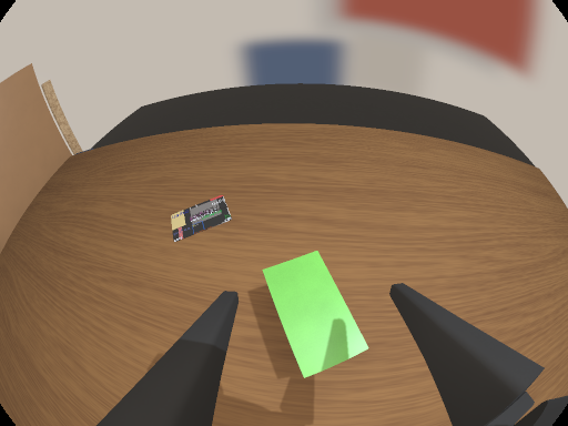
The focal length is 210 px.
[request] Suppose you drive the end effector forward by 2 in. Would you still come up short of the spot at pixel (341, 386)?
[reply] No
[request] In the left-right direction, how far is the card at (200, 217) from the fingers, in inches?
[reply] It's 5.2 in to the left.
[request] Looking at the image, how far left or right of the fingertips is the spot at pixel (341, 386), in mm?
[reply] Probably 35 mm to the right.
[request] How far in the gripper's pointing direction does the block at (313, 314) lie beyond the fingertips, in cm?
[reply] 3.8 cm forward.
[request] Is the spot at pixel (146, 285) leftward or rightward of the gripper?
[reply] For the spot at pixel (146, 285), it's left.
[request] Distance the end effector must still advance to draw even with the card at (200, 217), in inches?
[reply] That'd be 7.5 in.
